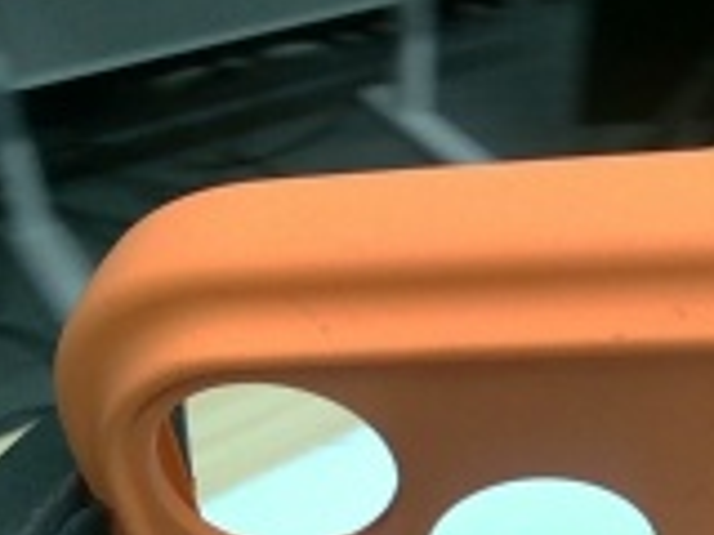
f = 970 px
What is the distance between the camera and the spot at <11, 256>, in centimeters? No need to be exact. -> approx. 168 centimeters
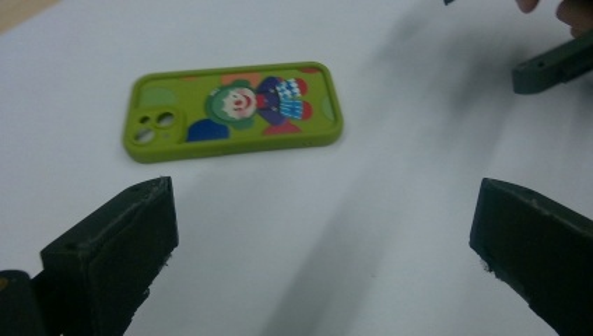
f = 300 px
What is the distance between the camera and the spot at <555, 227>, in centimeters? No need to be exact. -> approx. 7 centimeters
